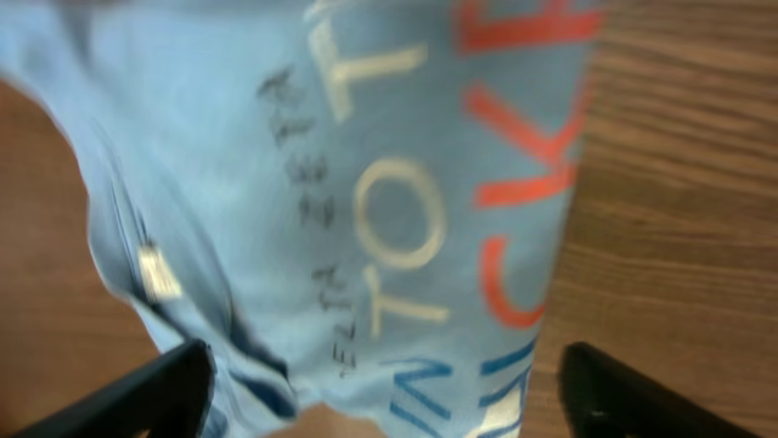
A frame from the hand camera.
<question>The white tag at <161, 284> — how far ahead of the fingertips along the approach axis?</question>
<answer>~11.5 centimeters</answer>
<question>Give the two-axis move, ignoring depth, that centers the gripper on the light blue T-shirt at <325, 141>.</question>
<answer>left 2.8 centimeters and up 2.8 centimeters</answer>
<question>Measure the sideways offset of the white tag at <161, 284> from the jaws.</question>
<answer>left 12.9 centimeters</answer>
<question>Along the approach direction, how far is the light blue T-shirt at <325, 141> past the fingertips?</question>
<answer>~10.6 centimeters</answer>
